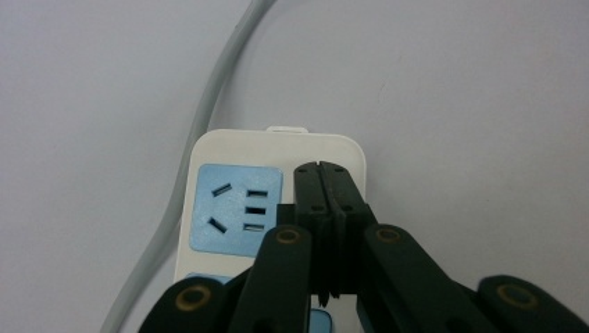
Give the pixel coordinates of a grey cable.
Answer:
(203, 114)

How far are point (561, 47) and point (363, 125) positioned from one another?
104 mm

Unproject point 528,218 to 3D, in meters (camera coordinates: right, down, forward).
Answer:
(0.105, 0.023, 0.134)

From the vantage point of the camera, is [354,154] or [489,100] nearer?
[354,154]

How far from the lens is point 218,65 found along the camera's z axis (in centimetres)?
16.6

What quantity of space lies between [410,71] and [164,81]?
5.22 inches

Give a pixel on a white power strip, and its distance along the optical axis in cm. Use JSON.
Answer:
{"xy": [221, 149], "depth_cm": 12.5}

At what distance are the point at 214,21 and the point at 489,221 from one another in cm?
17.6

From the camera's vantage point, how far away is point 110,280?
0.149 meters

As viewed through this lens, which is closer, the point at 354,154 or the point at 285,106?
the point at 354,154

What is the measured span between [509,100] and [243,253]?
0.143 meters

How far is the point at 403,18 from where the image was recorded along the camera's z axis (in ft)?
0.524

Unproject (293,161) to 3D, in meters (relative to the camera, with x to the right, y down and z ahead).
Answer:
(0.000, -0.002, 0.121)

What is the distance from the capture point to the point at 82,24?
18.1 centimetres

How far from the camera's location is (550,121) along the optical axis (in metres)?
0.141

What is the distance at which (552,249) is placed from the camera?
131mm

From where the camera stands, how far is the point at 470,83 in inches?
5.86

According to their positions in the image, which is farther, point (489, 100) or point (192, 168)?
point (489, 100)

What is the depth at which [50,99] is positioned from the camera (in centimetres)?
17.4
